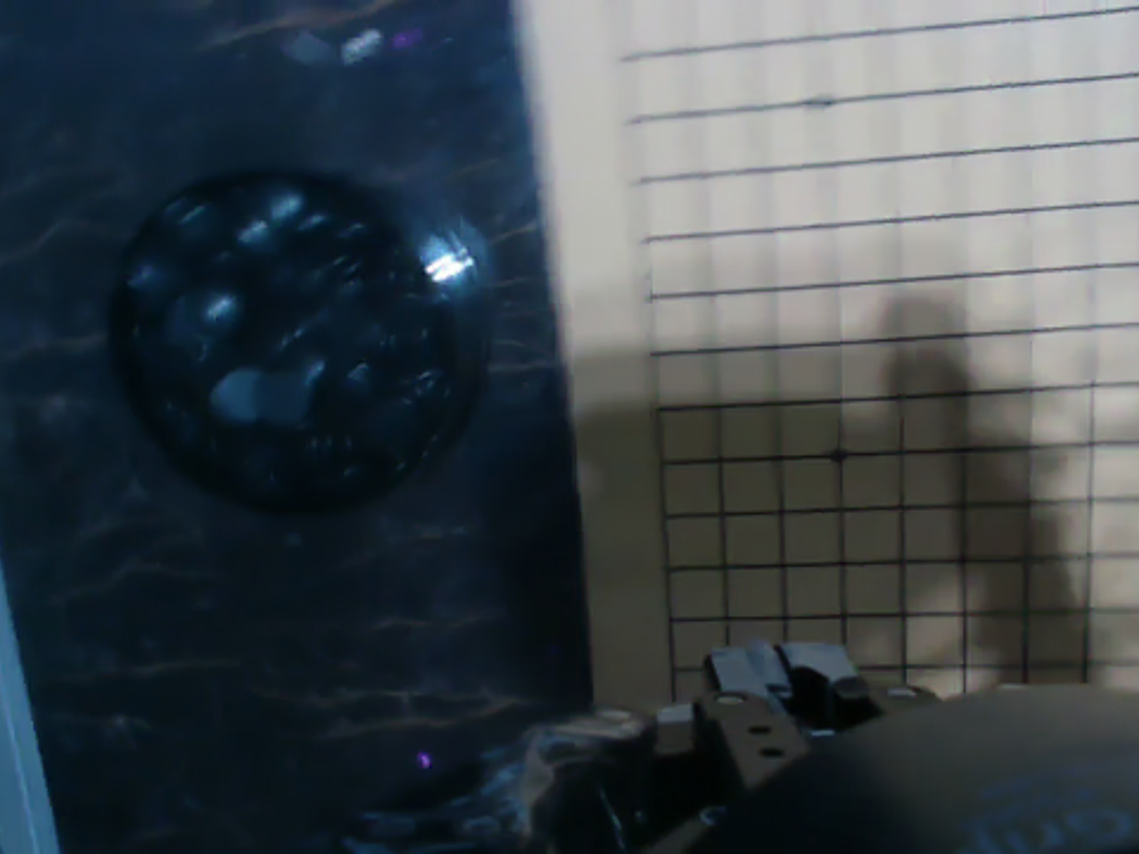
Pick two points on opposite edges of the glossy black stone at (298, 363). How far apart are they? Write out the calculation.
Real size ≈ 12.0 cm
Edges: (298, 176), (298, 508)
Size in the image = 508 - 176 = 332 px
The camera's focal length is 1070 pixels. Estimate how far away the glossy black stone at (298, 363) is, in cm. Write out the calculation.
Depth = focal length × real size / size in the image = 1070 × 12.0 / 332 = 38.7 cm
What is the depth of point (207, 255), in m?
0.38
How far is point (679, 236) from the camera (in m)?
0.42
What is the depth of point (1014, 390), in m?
0.42
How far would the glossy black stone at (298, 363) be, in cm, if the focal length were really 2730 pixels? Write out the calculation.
Depth = focal length × real size / size in the image = 2730 × 12.0 / 332 = 98.7 cm
